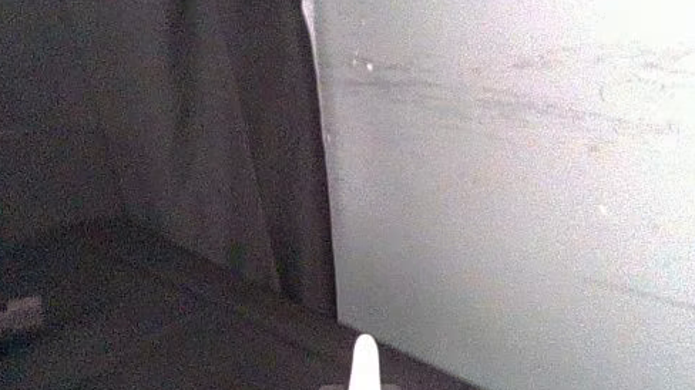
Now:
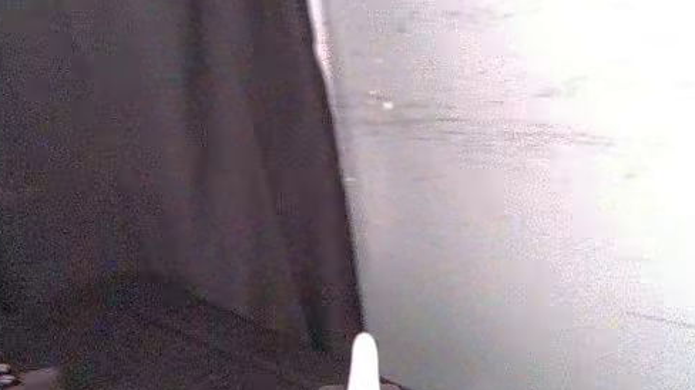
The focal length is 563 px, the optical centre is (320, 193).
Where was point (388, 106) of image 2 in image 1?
[369, 67]
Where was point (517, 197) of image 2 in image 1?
[488, 163]
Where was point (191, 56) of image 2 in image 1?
[177, 4]
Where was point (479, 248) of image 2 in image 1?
[448, 211]
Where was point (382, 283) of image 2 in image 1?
[354, 241]
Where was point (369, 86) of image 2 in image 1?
[352, 46]
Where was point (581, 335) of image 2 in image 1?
[538, 297]
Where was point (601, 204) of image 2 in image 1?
[566, 174]
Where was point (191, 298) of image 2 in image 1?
[168, 244]
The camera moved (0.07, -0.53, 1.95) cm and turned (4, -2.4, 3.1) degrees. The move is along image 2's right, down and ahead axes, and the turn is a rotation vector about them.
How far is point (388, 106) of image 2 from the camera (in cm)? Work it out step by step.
Match in image 1: (369, 67)
Lens distortion: small
Corrected for the turn = (369, 67) rotated by (-4, 2.4, -3.1) degrees = (386, 104)
Parallax in x = 386 - 388 = -2 px, too small to triangulate
Depth ≈ 77.0 cm
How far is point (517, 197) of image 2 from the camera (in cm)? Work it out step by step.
Match in image 1: (488, 163)
Lens distortion: small
Corrected for the turn = (488, 163) rotated by (-4, 2.4, -3.1) degrees = (513, 192)
Parallax in y = 192 - 197 = -5 px, too small to triangulate
Depth ≈ 67.2 cm
